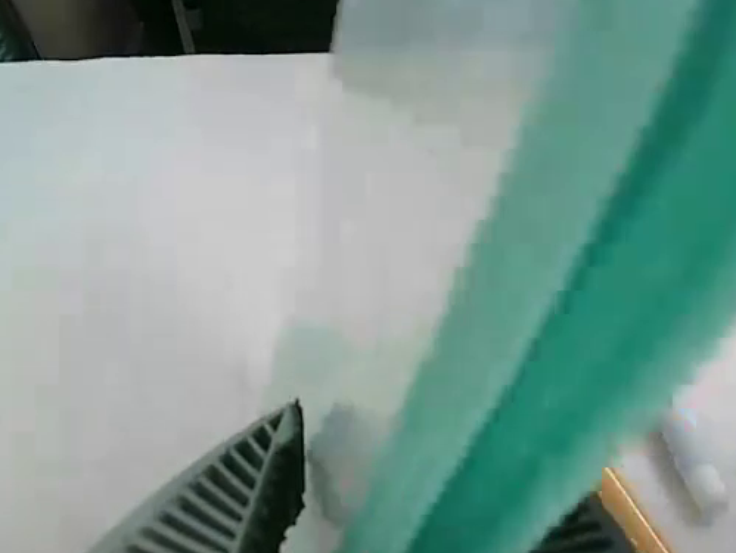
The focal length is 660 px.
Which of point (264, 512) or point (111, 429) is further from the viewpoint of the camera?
point (111, 429)

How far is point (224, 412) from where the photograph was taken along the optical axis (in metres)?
0.253

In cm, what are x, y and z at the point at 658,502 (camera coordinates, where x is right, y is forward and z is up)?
(10.0, 23.3, -7.8)

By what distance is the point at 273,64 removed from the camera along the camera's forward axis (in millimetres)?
417

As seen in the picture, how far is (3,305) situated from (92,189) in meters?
0.081

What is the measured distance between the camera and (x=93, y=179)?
1.136ft

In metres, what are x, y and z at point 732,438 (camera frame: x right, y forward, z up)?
(0.134, 0.251, -0.060)

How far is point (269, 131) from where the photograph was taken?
0.374 m

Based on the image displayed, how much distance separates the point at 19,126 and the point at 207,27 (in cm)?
36.7

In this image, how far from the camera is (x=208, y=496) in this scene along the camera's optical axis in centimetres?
10.3

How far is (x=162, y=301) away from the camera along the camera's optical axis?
0.953ft

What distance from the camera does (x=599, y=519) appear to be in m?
0.095

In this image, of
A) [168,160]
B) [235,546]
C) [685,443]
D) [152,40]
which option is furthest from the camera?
[152,40]

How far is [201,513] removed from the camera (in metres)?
0.099

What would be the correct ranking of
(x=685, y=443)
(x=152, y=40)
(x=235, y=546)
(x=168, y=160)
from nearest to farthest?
(x=235, y=546) < (x=685, y=443) < (x=168, y=160) < (x=152, y=40)

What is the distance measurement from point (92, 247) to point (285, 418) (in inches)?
8.54

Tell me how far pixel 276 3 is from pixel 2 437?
1.752ft

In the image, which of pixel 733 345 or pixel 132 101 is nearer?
pixel 733 345

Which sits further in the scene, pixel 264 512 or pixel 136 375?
pixel 136 375

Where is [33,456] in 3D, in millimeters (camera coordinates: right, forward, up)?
(-122, 239, -66)

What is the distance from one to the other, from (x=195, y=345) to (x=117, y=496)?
2.67 inches

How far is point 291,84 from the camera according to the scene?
40.4 cm

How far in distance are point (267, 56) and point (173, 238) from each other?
162 millimetres
